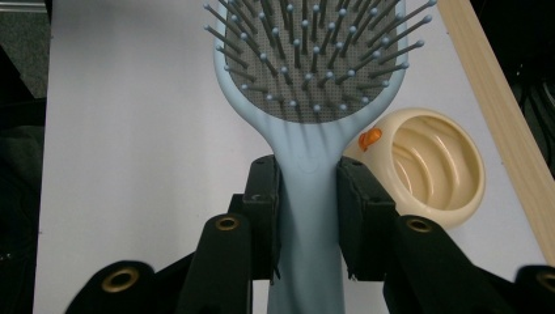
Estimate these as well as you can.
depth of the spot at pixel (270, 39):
84 mm
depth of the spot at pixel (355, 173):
85 mm
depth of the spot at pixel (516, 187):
354 mm
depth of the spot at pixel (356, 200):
73 mm
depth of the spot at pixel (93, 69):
294 mm
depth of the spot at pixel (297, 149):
90 mm
